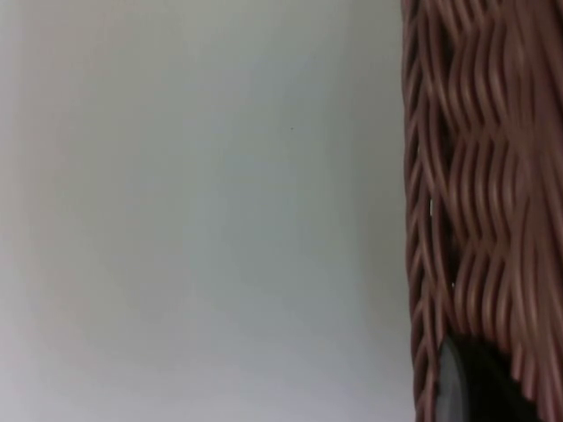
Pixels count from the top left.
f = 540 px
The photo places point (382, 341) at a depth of 310 millimeters.
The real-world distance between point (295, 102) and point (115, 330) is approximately 148 millimeters.
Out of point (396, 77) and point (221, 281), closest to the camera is point (221, 281).
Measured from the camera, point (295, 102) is 296 millimeters away.
